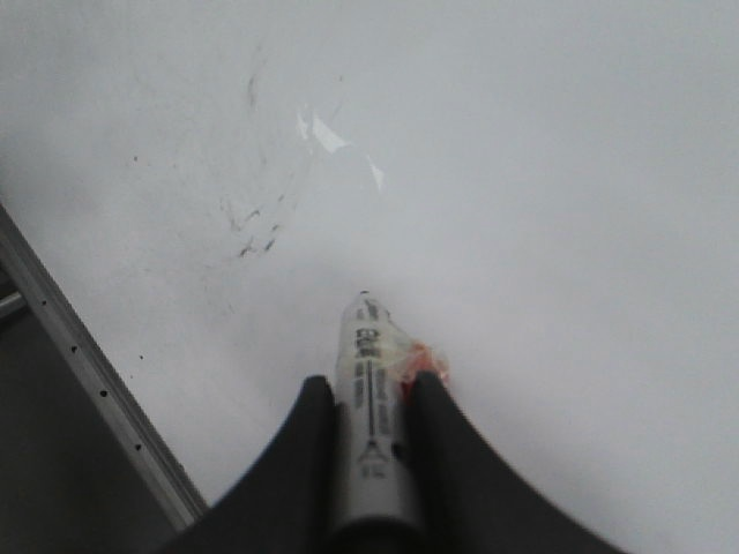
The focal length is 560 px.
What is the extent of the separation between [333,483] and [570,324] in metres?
0.106

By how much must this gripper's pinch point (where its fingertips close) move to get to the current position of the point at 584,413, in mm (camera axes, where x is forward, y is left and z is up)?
(52, -62, -12)

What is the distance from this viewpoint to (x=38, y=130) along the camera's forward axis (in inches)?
12.11

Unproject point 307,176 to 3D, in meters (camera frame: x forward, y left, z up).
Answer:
(0.220, 0.026, 0.035)

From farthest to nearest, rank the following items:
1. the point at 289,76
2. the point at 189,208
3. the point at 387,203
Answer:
1. the point at 189,208
2. the point at 289,76
3. the point at 387,203

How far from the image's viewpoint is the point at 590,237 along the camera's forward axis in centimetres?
16.9

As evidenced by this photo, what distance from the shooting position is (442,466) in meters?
0.080

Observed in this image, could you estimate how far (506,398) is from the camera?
18.1 centimetres

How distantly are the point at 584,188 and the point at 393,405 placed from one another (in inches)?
4.14

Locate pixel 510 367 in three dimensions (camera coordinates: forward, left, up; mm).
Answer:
(180, -44, -33)

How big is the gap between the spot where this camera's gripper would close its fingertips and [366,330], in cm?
2.5

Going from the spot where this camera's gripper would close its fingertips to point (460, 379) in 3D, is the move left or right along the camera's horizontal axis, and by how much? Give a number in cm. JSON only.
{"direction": "right", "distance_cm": 2.8}

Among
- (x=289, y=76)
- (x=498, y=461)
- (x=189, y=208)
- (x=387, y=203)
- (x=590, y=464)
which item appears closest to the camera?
(x=498, y=461)

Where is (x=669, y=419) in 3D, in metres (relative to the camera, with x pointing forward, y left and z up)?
(0.159, -0.082, -0.043)

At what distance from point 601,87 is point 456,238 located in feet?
0.205

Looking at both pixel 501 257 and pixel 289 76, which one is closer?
pixel 501 257

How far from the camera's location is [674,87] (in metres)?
0.159

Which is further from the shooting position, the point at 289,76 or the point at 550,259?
the point at 289,76

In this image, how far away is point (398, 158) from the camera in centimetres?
20.1

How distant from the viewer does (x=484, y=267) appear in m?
0.185

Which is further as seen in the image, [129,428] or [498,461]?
[129,428]

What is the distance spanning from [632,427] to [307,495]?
0.124m

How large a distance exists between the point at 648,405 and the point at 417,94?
12.3 cm

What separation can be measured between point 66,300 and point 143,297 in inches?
2.27

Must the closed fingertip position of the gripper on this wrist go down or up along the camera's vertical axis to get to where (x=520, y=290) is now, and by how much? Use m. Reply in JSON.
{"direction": "up", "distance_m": 0.024}

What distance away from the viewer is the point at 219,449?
23.7cm

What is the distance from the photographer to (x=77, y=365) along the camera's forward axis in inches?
10.90
